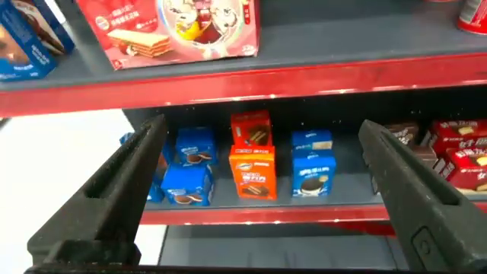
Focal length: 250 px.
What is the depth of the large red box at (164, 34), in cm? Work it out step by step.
Real size ≈ 22.8 cm
Edge pixels: (96, 34), (259, 34)
Size in the image = 259 − 96 = 163 px
Distance = focal length × real size ÷ size in the image = 250 × 22.8 ÷ 163 = 35.0 cm
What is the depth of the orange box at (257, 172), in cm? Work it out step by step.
Real size ≈ 10.2 cm
Edge pixels: (232, 172), (275, 172)
Size in the image = 275 − 232 = 43 px
Distance = focal length × real size ÷ size in the image = 250 × 10.2 ÷ 43 = 59.3 cm
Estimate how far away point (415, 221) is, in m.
0.083
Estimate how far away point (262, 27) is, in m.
0.439
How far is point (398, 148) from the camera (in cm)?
10.3
